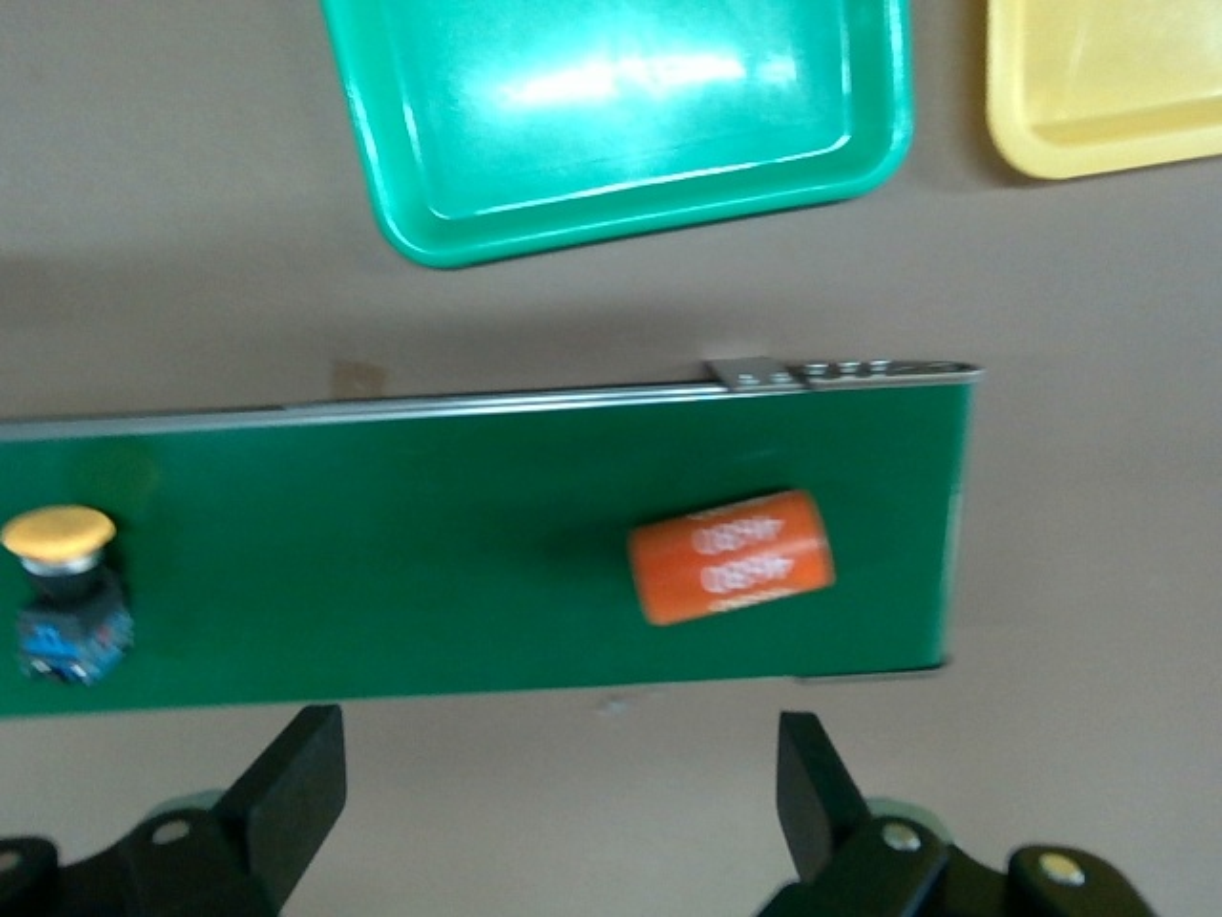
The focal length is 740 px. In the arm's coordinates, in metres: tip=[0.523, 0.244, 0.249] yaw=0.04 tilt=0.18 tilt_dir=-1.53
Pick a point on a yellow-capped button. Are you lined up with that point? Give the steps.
Yellow-capped button: pixel (52, 533)
Spot straight below the gripper: (587, 474)
Offset right in the image ≈ -0.239 m
Offset up in the image ≈ -0.017 m
Image right, in the arm's axes = (cos(yaw), sin(yaw)) = (cos(0.04), sin(0.04)) = (0.999, 0.040)
Image up, in the arm's axes = (-sin(yaw), cos(yaw)) = (-0.040, 0.999)
Move = offset right × image right + offset up × image up = -0.239 × (0.999, 0.040) + (-0.017) × (-0.040, 0.999) = (-0.238, -0.027) m
Goal = tip + move = (0.523, 0.244) + (-0.238, -0.027) = (0.285, 0.217) m
Distance to move = √((-0.238)² + (-0.027)²) = 0.240 m
Lined up (within 0.02 m)? 0.240 ≥ 0.02, so no
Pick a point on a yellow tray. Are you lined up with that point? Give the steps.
Yellow tray: pixel (1100, 85)
Spot straight below the gripper: (587, 474)
Offset right in the image ≈ 0.248 m
Offset up in the image ≈ 0.172 m
Image right, in the arm's axes = (cos(yaw), sin(yaw)) = (cos(0.04), sin(0.04)) = (0.999, 0.040)
Image up, in the arm's axes = (-sin(yaw), cos(yaw)) = (-0.040, 0.999)
Move = offset right × image right + offset up × image up = 0.248 × (0.999, 0.040) + 0.172 × (-0.040, 0.999) = (0.241, 0.182) m
Goal = tip + move = (0.523, 0.244) + (0.241, 0.182) = (0.764, 0.426) m
Distance to move = √(0.241² + 0.182²) = 0.302 m
Lined up (within 0.02 m)? 0.302 ≥ 0.02, so no
